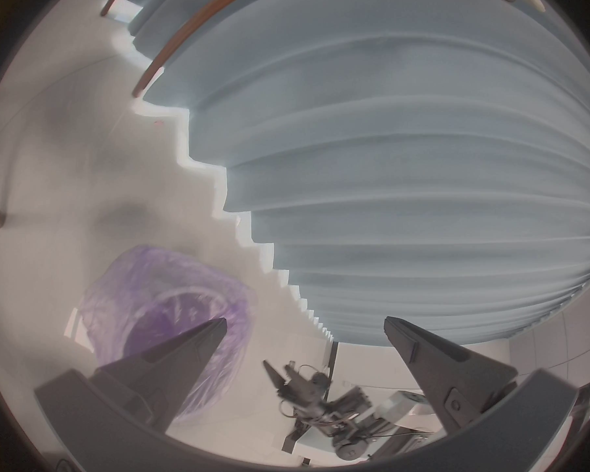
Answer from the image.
Estimate depth: point (263, 122). No need to be exact. Reply in plain English. Answer: About 29 centimeters from the camera.
is point (338, 114) more distant from the lens than point (312, 178) Answer: no
Is the camera closer to point (301, 239) than to point (298, 270)? Answer: yes
